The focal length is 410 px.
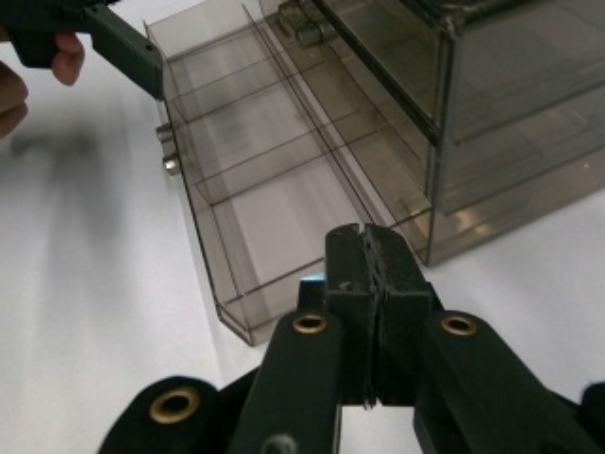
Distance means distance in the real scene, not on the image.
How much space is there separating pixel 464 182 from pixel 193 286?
0.12m

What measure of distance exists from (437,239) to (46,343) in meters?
0.18

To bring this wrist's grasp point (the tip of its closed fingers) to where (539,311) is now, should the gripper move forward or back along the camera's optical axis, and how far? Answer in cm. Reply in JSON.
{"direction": "forward", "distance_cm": 3.6}

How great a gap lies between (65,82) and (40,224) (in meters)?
0.08

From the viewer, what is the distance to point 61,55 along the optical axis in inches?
7.51

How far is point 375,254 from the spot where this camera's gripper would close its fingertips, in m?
0.03

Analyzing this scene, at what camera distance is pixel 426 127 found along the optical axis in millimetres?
116

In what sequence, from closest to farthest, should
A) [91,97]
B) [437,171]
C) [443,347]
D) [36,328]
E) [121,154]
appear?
[443,347], [437,171], [36,328], [121,154], [91,97]

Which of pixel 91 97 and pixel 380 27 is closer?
pixel 380 27

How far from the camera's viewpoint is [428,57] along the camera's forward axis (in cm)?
10.1

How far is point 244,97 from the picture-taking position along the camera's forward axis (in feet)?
0.84

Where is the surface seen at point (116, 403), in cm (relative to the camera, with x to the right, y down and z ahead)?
(-7.4, 7.0, 16.5)

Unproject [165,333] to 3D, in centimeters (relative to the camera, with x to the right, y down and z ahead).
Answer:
(-5.8, 4.6, 17.8)

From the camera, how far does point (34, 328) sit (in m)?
0.20

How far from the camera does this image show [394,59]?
0.399 feet

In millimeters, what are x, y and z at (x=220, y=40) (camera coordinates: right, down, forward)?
(-58, -132, 293)

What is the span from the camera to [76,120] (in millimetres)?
283

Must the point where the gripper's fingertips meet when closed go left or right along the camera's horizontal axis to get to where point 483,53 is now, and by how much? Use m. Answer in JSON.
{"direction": "right", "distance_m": 0.028}

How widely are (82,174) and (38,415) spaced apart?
0.14 metres

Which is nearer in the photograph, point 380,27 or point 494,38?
point 494,38

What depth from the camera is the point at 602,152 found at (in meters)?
0.15

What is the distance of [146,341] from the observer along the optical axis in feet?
0.58

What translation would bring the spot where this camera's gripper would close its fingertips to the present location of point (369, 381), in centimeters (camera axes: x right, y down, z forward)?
(-0.1, 2.2, -3.7)

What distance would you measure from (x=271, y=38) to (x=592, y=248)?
9.15 inches

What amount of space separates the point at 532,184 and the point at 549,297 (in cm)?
4.3

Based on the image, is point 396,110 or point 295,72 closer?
point 396,110

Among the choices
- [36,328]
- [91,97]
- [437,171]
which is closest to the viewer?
[437,171]
